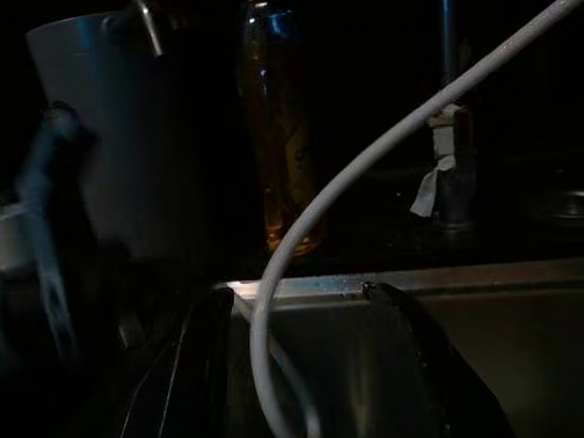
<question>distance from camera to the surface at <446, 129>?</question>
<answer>Somewhere near 42 centimeters.</answer>
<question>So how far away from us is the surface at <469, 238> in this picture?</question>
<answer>44 centimeters.</answer>
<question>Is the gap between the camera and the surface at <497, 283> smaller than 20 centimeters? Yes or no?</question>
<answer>No</answer>
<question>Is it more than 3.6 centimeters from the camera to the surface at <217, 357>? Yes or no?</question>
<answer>Yes</answer>
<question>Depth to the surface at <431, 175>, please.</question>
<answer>Its depth is about 42 centimeters.</answer>
